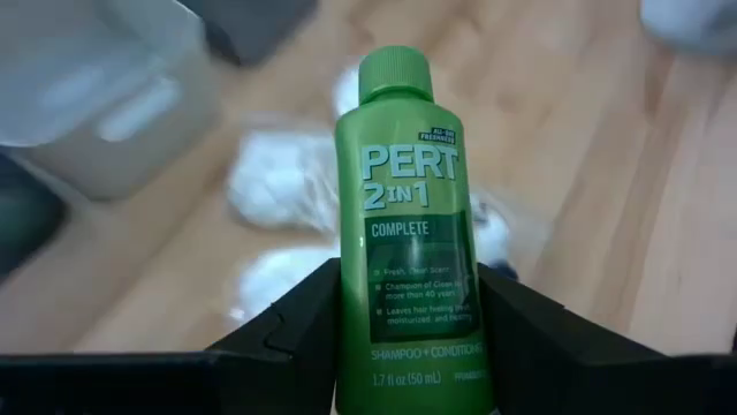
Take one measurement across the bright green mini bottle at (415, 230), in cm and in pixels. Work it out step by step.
True size: about 3.2 cm
Endpoints: (341, 230), (471, 230)
Apparent size = 471 - 341 = 130 px
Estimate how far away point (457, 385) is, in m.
0.078
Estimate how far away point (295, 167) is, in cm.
27.4
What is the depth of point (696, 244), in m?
0.294
